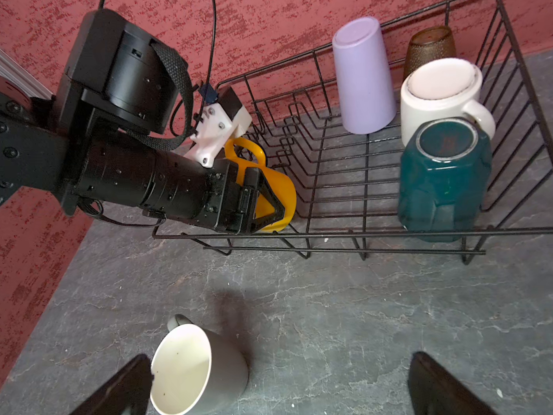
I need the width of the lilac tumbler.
Approximately 0.073 m.
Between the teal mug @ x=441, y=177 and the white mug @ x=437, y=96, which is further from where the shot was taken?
The white mug.
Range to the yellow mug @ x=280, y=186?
Approximately 0.337 m.
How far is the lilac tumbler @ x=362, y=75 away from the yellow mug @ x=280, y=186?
Approximately 0.182 m.
